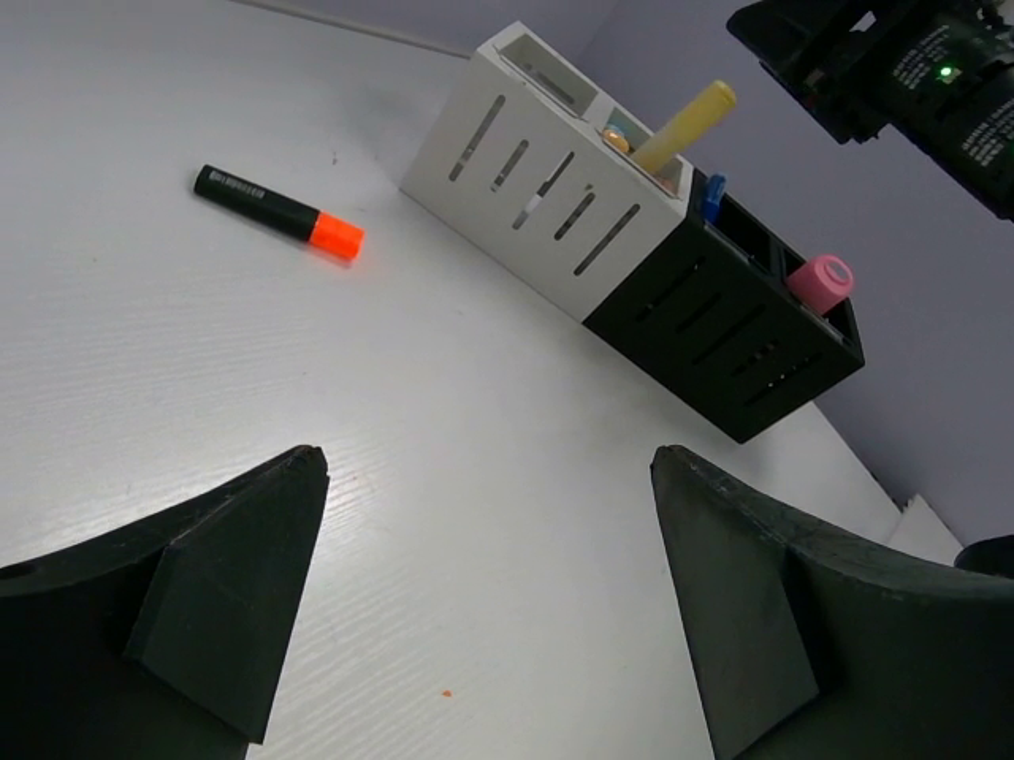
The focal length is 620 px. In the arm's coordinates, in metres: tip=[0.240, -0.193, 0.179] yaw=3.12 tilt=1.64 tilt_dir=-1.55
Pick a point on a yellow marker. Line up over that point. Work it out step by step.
Yellow marker: pixel (716, 98)
Going straight down, the gripper lands at: (284, 671)
Gap right in the image: about 0.146 m
Gap up in the image: about 0.333 m
Image right, in the arm's axes = (cos(yaw), sin(yaw)) = (cos(3.12), sin(3.12)) = (-1.000, 0.022)
Image up, in the arm's axes = (-sin(yaw), cos(yaw)) = (-0.022, -1.000)
Move = gap right * image right + gap up * image up = 0.146 * (-1.000, 0.022) + 0.333 * (-0.022, -1.000) = (-0.153, -0.330) m
Target = tip + move = (0.240, -0.193) + (-0.153, -0.330) = (0.087, -0.523) m
Distance to move = sqrt((-0.153)^2 + (-0.330)^2) = 0.364 m
Lined up to begin with (within 0.02 m)? 0.364 >= 0.02, so no
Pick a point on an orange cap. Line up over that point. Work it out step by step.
Orange cap: pixel (336, 236)
Going straight down, the gripper lands at: (284, 671)
Gap right in the image: about -0.040 m, after correcting for the viewing angle (in raw pixels, the point is right of the landing spot)
Gap up in the image: about 0.259 m
Image right, in the arm's axes = (cos(yaw), sin(yaw)) = (cos(3.12), sin(3.12)) = (-1.000, 0.022)
Image up, in the arm's axes = (-sin(yaw), cos(yaw)) = (-0.022, -1.000)
Move = gap right * image right + gap up * image up = -0.040 * (-1.000, 0.022) + 0.259 * (-0.022, -1.000) = (0.034, -0.260) m
Target = tip + move = (0.240, -0.193) + (0.034, -0.260) = (0.274, -0.453) m
Distance to move = sqrt(0.034^2 + (-0.260)^2) = 0.262 m
Lined up to begin with (within 0.02 m)? 0.262 >= 0.02, so no
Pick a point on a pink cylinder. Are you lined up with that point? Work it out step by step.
Pink cylinder: pixel (821, 284)
Going straight down, the gripper lands at: (284, 671)
Gap right in the image: about 0.308 m
Gap up in the image: about 0.308 m
Image right, in the arm's axes = (cos(yaw), sin(yaw)) = (cos(3.12), sin(3.12)) = (-1.000, 0.022)
Image up, in the arm's axes = (-sin(yaw), cos(yaw)) = (-0.022, -1.000)
Move = gap right * image right + gap up * image up = 0.308 * (-1.000, 0.022) + 0.308 * (-0.022, -1.000) = (-0.315, -0.301) m
Target = tip + move = (0.240, -0.193) + (-0.315, -0.301) = (-0.075, -0.494) m
Distance to move = sqrt((-0.315)^2 + (-0.301)^2) = 0.436 m
Lined up (within 0.02 m)? 0.436 >= 0.02, so no
